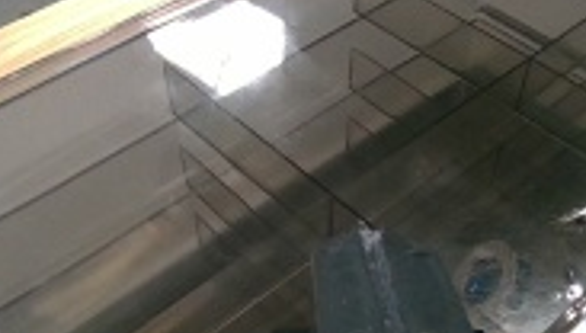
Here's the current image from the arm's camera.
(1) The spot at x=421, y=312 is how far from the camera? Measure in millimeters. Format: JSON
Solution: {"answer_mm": 88}
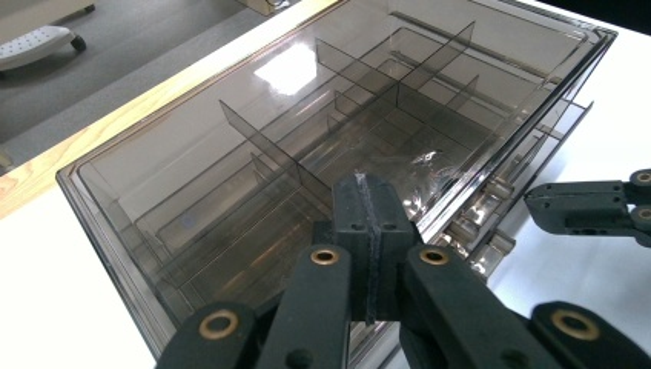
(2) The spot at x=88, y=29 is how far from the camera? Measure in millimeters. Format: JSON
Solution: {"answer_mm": 1558}
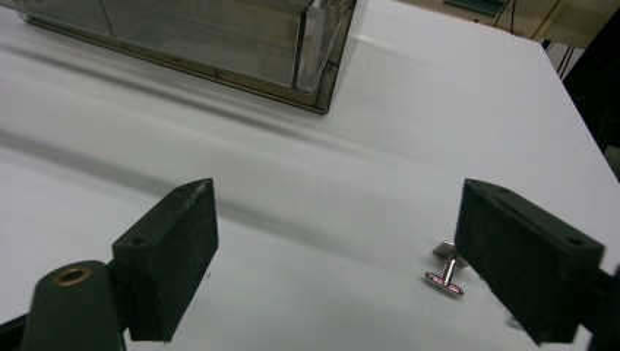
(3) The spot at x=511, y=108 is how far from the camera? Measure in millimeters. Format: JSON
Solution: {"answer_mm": 263}
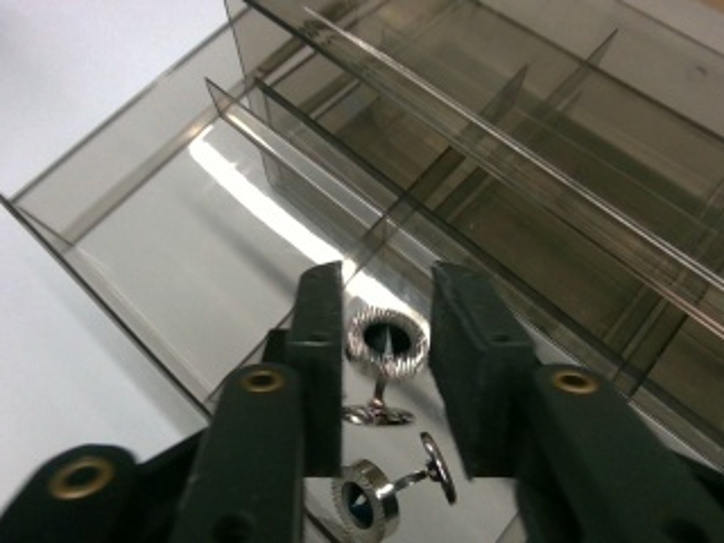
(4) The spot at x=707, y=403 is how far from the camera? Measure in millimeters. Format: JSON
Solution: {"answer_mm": 191}
